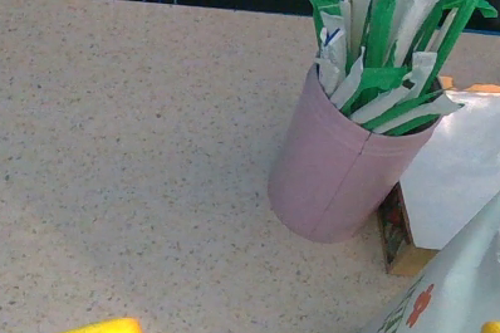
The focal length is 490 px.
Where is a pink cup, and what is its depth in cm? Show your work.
Position in the image: (337, 169)
Endpoints: (285, 141), (390, 190)
Size in the image = √((390 - 285)² + (190 - 141)²) = 116 px
Actual size ≈ 9.3 cm
Depth = focal length · actual size / size in the image = 490 · 9.3 / 116 = 39.3 cm
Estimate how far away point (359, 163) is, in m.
0.35
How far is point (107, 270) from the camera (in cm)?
38.1
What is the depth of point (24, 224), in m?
0.39
